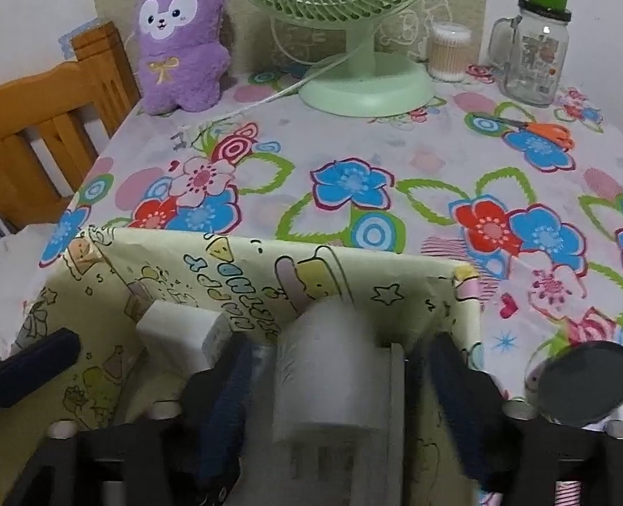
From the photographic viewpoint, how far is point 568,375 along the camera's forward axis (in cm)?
16.3

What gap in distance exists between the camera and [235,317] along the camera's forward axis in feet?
0.596

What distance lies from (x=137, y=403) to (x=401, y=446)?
15.4 centimetres

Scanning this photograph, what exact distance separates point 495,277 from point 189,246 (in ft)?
0.651

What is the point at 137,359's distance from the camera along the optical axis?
0.669ft

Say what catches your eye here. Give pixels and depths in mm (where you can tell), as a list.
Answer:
- white block [181,324]: 176 mm
- glass jar [536,44]
- swab tub [452,50]: 397 mm
- black disc [589,383]: 152 mm
- purple plush [178,39]: 369 mm

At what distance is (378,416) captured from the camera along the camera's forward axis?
139 millimetres

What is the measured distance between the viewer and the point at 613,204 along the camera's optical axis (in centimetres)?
26.1

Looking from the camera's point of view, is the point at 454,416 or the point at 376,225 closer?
the point at 454,416

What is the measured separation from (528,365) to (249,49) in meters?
0.526

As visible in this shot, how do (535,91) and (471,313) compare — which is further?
(535,91)

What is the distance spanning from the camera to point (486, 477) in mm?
58

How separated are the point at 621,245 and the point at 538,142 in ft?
0.505

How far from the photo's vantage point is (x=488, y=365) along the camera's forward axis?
195 mm

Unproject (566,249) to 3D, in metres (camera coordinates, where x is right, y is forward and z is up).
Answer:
(0.203, 0.238, 0.002)

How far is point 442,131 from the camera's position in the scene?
0.349m

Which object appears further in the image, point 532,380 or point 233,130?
point 233,130

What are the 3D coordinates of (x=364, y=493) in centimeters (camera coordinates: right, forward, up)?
(1.9, 11.9, -9.5)
